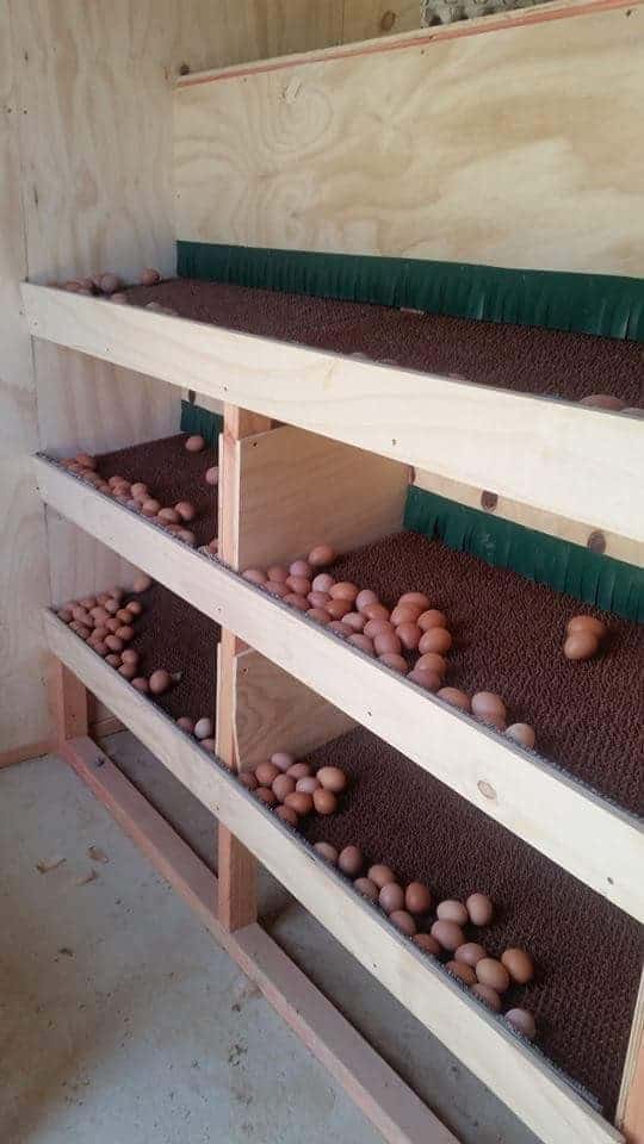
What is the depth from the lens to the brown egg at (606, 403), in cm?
69.9
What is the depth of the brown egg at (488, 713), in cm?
86.7
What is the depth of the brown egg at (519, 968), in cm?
95.5
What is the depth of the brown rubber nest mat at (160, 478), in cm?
164.7
